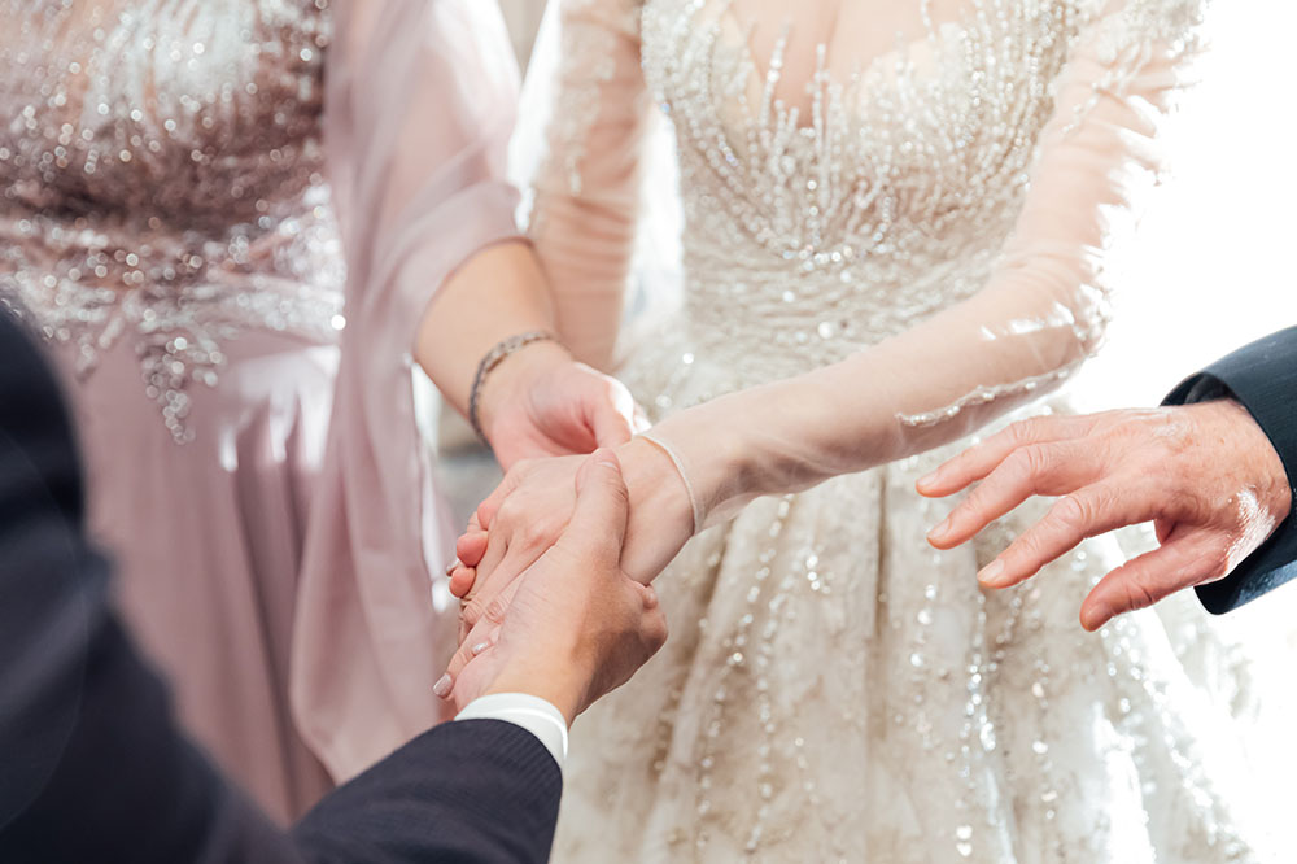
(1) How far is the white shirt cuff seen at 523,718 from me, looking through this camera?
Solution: 115.8 centimetres
